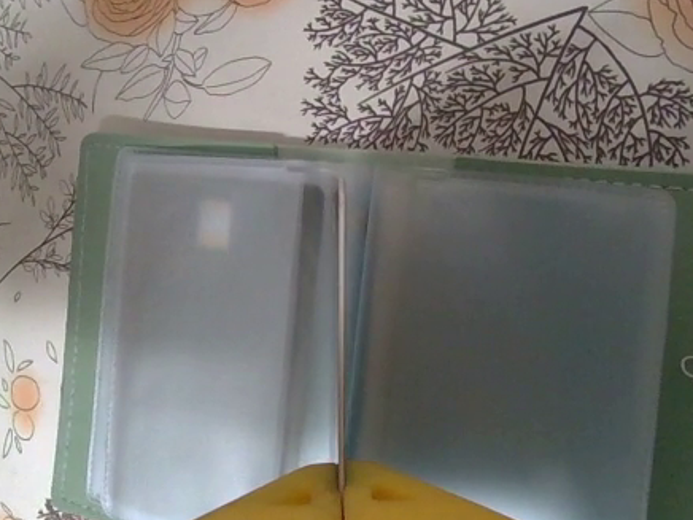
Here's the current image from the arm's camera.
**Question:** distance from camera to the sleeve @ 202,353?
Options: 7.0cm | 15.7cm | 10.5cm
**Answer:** 15.7cm

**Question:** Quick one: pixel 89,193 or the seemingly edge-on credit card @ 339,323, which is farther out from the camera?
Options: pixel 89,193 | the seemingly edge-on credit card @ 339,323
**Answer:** pixel 89,193

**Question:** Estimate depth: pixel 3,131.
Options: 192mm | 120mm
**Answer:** 192mm

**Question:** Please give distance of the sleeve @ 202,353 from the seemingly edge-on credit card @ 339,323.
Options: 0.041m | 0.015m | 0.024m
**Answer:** 0.041m

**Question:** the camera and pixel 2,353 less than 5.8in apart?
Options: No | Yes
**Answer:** No

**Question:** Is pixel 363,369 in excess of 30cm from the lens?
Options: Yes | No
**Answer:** No

